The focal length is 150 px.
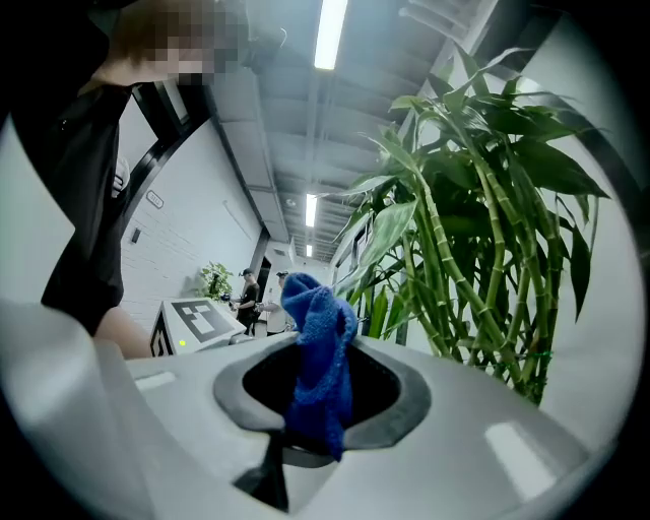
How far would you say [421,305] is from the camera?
0.796 feet

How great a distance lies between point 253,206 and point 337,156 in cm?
263.7

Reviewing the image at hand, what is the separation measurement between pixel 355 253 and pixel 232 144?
9.015 feet

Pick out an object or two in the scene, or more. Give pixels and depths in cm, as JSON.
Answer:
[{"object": "cloth", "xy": [316, 354], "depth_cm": 8.2}]

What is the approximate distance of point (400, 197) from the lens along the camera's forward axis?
0.333m

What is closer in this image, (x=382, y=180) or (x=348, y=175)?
(x=382, y=180)

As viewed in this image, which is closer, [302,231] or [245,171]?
[245,171]

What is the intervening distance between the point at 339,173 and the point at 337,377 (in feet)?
9.431

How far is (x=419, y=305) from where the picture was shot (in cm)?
24.3

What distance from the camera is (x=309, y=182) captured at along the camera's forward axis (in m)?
2.733

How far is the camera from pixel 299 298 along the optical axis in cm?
10.0

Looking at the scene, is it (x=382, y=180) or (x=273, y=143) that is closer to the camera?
(x=382, y=180)

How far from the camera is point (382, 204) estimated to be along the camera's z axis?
32.8cm

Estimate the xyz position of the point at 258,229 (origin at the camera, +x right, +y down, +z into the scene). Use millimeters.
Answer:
(-2081, -913, 4449)

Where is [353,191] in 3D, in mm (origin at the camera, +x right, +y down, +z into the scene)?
(50, -120, 259)

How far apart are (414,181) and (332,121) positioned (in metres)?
2.137

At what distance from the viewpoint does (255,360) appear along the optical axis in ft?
0.203

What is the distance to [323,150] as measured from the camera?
6.860 ft
